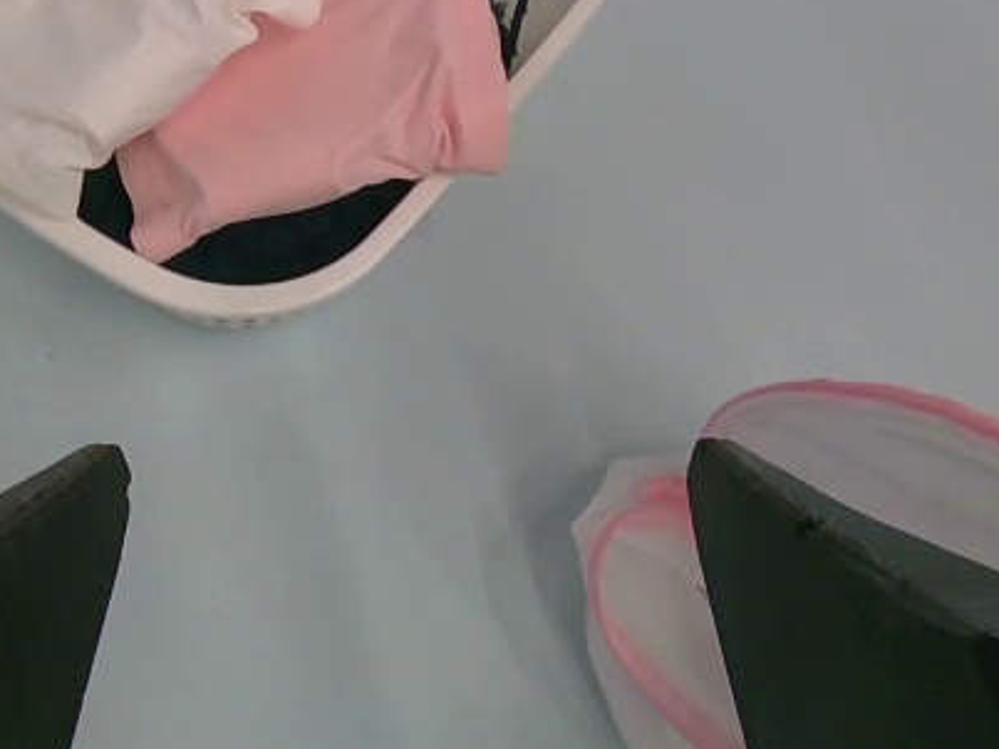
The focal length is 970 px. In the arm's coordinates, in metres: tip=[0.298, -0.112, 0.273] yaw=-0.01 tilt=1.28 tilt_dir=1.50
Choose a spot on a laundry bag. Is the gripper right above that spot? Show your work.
Laundry bag: pixel (923, 465)
Going straight down, the gripper lands at: (293, 643)
Gap right in the image ~ 0.182 m
Gap up in the image ~ 0.040 m
Image right, in the arm's axes = (cos(yaw), sin(yaw)) = (cos(-0.01), sin(-0.01)) = (1.000, -0.010)
Image up, in the arm's axes = (-sin(yaw), cos(yaw)) = (0.010, 1.000)
Move = gap right * image right + gap up * image up = 0.182 * (1.000, -0.010) + 0.040 * (0.010, 1.000) = (0.182, 0.038) m
Target = tip + move = (0.298, -0.112) + (0.182, 0.038) = (0.480, -0.074) m
Distance to move = sqrt(0.182**2 + 0.038**2) = 0.186 m
Lined up (within 0.02 m)? 0.186 >= 0.02, so no
